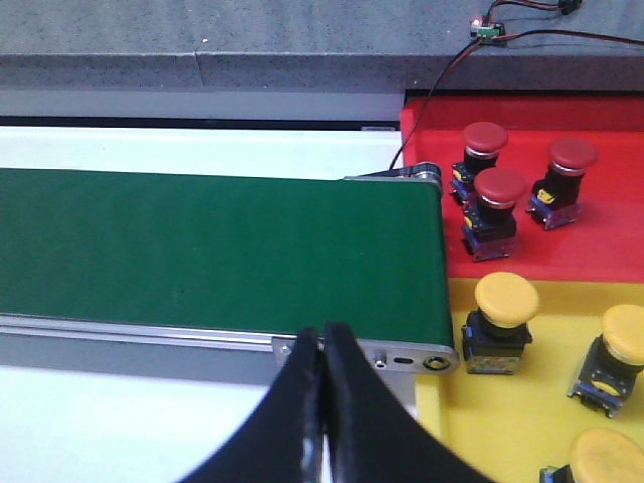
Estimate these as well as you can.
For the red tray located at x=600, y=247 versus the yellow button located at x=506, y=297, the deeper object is the red tray.
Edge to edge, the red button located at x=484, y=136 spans 1.4 inches.
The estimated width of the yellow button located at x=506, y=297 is 1.4 inches.
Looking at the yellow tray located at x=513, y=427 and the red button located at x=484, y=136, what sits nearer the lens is the yellow tray.
